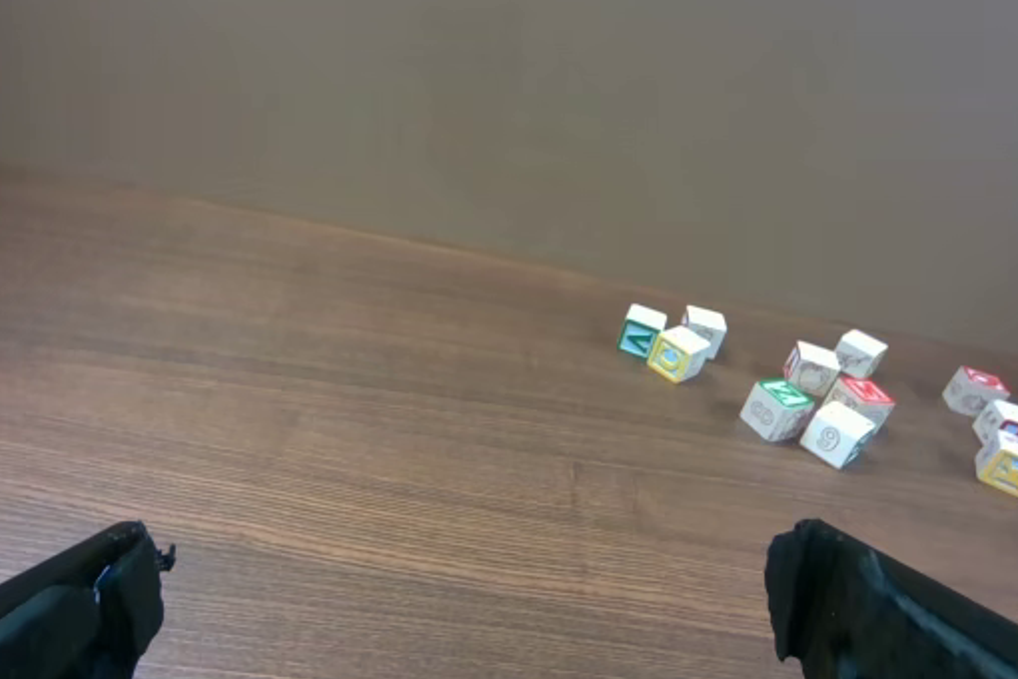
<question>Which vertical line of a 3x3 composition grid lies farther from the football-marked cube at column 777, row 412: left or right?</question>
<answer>left</answer>
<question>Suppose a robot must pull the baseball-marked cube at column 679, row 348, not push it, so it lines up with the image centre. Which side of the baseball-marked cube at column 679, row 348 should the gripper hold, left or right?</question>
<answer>left</answer>
